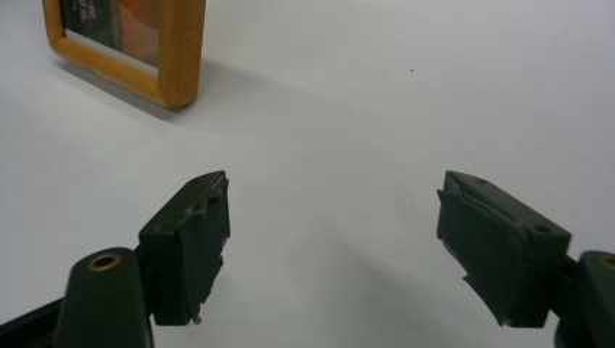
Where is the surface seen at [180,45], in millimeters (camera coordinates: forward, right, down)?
(170, -69, -70)

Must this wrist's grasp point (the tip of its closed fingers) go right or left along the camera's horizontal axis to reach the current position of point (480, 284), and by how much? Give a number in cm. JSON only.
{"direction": "right", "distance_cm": 3.4}

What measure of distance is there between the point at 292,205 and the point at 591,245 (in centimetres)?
13.4

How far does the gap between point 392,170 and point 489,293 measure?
93mm

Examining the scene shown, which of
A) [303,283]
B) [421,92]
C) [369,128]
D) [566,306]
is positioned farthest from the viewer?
[421,92]

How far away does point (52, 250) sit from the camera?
135mm

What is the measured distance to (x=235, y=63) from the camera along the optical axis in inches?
8.79

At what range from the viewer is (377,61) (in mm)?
225

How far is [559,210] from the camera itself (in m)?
0.15

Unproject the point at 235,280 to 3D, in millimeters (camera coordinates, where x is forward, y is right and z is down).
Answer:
(127, -29, 43)

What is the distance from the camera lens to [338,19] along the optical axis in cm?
26.5

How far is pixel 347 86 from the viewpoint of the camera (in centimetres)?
20.7

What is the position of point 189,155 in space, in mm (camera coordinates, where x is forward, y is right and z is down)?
(169, -63, -10)

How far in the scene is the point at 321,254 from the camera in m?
0.13

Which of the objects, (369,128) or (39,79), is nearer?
(369,128)

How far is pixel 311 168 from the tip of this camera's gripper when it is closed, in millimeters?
52

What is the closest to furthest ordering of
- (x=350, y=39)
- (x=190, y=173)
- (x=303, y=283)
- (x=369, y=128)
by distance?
(x=303, y=283), (x=190, y=173), (x=369, y=128), (x=350, y=39)

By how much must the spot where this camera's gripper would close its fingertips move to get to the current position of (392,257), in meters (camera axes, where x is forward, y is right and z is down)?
(0.021, 0.027, 0.029)

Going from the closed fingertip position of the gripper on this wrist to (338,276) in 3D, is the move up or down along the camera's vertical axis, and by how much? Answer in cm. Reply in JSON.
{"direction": "down", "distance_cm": 3.5}

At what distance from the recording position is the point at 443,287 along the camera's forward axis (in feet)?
0.41

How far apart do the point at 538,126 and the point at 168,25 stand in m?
0.22

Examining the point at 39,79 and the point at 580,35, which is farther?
the point at 580,35

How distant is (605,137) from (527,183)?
0.07 meters

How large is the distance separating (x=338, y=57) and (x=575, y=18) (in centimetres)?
21.7

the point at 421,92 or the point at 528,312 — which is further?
the point at 421,92

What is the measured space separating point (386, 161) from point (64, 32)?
22.6 cm

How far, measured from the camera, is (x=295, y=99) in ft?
0.65
